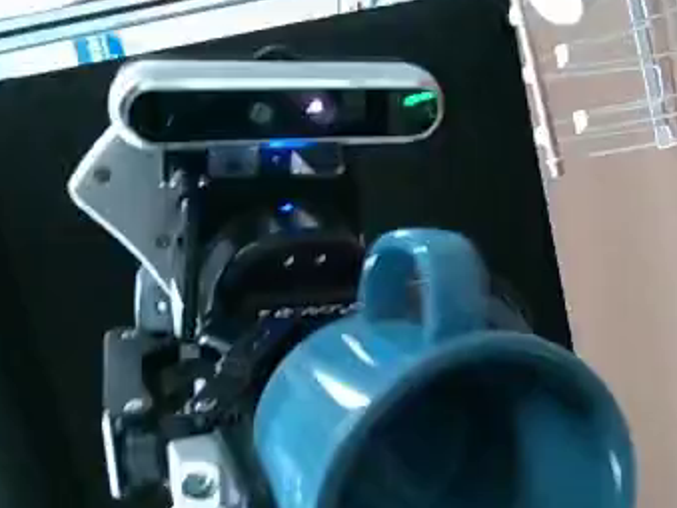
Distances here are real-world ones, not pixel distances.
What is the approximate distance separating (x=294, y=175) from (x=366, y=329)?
104mm

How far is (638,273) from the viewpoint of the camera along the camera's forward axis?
1034mm

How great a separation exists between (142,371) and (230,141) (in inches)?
3.55

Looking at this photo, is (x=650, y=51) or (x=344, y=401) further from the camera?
(x=650, y=51)

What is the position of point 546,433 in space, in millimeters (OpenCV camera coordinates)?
(46, 40, 166)

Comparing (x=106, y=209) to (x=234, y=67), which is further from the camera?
(x=106, y=209)

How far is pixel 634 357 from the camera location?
3.614ft

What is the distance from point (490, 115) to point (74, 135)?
70.1 cm

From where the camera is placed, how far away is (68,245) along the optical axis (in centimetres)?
130.3

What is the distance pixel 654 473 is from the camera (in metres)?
1.108

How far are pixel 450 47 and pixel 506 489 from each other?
1.294 metres

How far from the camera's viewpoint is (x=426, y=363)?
0.459 ft

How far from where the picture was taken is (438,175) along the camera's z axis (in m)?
1.376

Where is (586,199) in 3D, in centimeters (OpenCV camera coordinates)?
(37.6, -8.3, 115.6)

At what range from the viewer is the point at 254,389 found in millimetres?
238

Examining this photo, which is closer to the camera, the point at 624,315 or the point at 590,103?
the point at 590,103

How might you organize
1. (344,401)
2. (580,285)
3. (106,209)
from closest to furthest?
(344,401) → (106,209) → (580,285)

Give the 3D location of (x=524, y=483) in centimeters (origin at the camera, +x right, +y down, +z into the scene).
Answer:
(4.3, 5.2, 17.0)

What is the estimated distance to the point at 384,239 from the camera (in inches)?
6.51

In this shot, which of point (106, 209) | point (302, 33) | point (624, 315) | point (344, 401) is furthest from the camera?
point (302, 33)

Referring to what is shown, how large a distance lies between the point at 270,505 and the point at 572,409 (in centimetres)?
11.1

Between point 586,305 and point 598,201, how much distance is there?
203mm

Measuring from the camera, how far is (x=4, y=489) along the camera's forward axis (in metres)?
1.289
